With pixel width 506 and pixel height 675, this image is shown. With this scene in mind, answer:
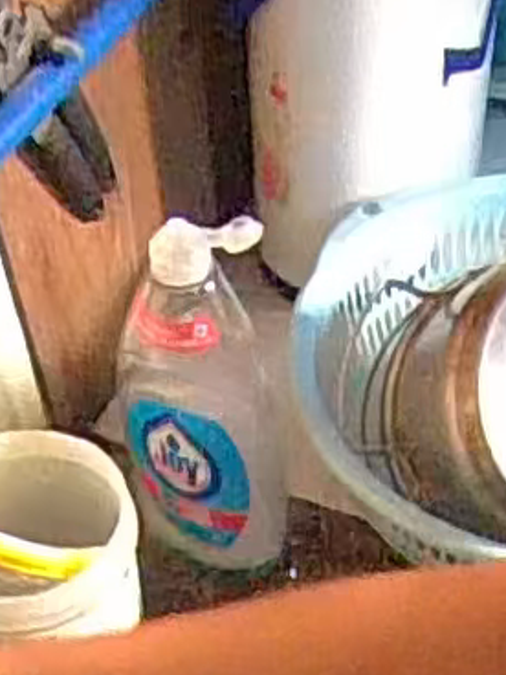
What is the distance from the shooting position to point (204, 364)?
0.620m

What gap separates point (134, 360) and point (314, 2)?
27.6 cm

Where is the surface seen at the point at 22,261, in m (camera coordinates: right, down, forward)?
(-0.142, -0.045, 0.740)

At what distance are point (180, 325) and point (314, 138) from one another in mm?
339

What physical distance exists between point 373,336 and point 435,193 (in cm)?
10.3

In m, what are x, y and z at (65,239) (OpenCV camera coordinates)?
(-0.118, -0.060, 0.758)

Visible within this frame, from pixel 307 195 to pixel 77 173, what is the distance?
0.245 m

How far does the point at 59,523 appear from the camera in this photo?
2.227 feet

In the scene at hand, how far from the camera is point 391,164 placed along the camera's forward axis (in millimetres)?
978

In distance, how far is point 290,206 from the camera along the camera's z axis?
3.103 ft

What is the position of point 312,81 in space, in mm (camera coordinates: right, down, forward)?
(41, -175, 862)

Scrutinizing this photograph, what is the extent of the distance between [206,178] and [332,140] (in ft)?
0.339

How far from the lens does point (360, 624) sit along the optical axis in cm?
35.6

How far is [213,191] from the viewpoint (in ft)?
3.001

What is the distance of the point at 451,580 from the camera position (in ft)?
1.186

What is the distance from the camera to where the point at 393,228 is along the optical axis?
0.822 m

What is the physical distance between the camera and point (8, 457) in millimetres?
655
